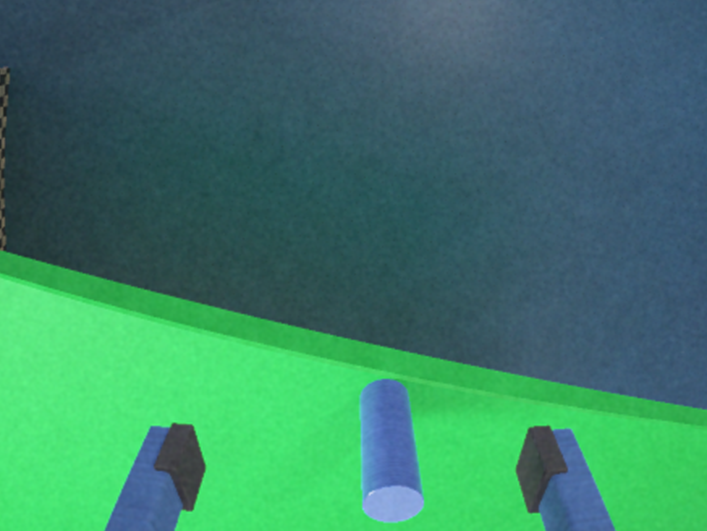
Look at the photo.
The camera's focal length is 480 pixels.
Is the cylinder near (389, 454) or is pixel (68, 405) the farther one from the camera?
Pixel (68, 405).

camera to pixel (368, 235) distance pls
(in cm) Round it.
Roughly 115 cm.

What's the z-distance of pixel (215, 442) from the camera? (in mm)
Roughly 295 mm.

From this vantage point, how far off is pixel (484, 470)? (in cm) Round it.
Roughly 31 cm.

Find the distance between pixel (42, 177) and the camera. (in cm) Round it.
Roughly 107 cm.

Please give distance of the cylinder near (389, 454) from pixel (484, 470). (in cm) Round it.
Roughly 13 cm.

